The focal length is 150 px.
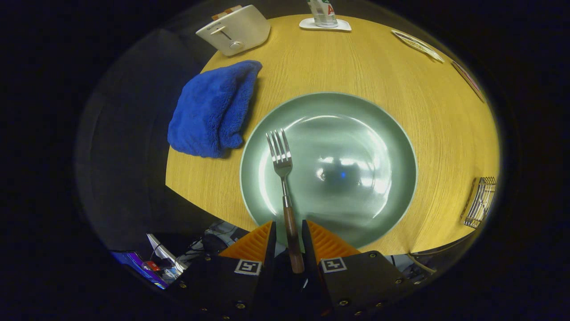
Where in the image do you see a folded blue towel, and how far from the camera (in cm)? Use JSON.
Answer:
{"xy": [209, 111], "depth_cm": 15.9}

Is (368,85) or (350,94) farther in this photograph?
(368,85)

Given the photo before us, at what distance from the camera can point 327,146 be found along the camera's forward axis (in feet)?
0.542

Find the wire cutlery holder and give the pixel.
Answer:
(481, 201)

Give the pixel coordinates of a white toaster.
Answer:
(234, 30)

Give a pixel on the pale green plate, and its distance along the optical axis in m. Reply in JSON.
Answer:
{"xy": [383, 133], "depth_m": 0.138}

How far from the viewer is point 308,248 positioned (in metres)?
0.089

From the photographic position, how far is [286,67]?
20.3 centimetres

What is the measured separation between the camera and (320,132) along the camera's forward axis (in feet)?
0.550

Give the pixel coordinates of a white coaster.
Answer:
[343,26]

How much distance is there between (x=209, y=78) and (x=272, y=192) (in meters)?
0.221

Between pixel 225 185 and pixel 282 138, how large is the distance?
122 millimetres

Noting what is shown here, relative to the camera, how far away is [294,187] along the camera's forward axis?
17.2cm

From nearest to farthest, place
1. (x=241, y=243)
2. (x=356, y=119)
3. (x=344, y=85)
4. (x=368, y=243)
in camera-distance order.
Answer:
1. (x=241, y=243)
2. (x=368, y=243)
3. (x=356, y=119)
4. (x=344, y=85)

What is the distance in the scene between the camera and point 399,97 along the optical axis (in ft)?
0.477

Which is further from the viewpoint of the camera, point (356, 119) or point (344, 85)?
point (344, 85)

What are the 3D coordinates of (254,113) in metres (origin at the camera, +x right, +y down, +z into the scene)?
(-0.053, -0.094, 0.207)

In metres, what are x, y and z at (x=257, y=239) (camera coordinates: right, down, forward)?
(-0.025, 0.067, 0.102)

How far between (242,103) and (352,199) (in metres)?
0.195

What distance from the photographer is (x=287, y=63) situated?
0.669 ft

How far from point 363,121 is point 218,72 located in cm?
22.2

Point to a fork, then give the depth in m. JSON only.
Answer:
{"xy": [281, 166], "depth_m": 0.172}

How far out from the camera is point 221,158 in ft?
0.710
